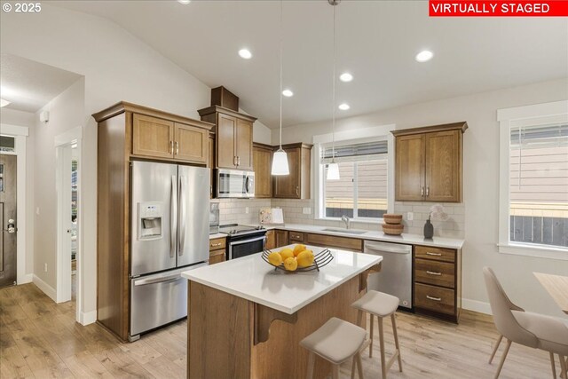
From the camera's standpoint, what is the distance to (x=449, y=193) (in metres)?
3.47

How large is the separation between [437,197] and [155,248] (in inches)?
131

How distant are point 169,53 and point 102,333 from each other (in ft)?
11.3

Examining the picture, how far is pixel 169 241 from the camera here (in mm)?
3064

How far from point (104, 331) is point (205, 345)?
74.8 inches

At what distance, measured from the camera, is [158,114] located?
10.1 feet

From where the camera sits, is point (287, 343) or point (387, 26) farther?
point (387, 26)

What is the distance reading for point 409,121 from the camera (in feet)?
13.2

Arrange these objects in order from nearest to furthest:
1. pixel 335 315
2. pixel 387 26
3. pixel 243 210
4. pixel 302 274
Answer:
pixel 302 274 → pixel 335 315 → pixel 387 26 → pixel 243 210

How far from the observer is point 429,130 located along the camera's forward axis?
11.8ft

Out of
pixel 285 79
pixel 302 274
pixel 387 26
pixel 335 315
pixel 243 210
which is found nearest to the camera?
pixel 302 274

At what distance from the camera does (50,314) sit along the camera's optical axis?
135 inches

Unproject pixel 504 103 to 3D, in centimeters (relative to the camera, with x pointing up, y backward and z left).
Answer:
(102, -339, -261)

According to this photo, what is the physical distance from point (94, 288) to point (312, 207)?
3.34m

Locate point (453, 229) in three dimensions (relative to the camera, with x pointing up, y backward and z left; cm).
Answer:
(-51, -367, -218)

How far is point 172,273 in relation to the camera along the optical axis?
310 centimetres

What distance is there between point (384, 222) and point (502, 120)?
6.08ft

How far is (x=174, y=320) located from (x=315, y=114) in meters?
3.56

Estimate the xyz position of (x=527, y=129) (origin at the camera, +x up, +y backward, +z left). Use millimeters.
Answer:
(702, -3328, -2834)

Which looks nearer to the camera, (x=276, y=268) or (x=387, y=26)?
(x=276, y=268)

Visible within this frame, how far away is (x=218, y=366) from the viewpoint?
5.82 ft

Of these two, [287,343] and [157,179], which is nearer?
[287,343]

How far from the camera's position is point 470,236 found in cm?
357
